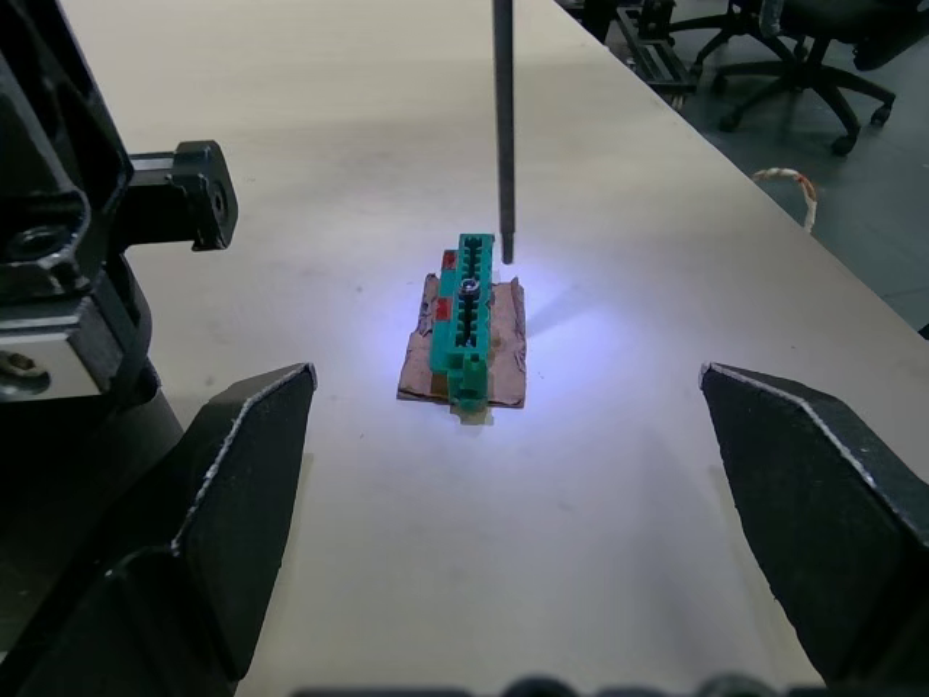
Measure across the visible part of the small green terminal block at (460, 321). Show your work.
Physical span ≈ 1.3 cm
Edges: (434, 320), (490, 323)
Apparent span = √((490 - 434)² + (323 - 320)²) = 56 px
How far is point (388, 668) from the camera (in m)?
0.090
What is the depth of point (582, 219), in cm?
17.8
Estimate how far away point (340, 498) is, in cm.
11.1
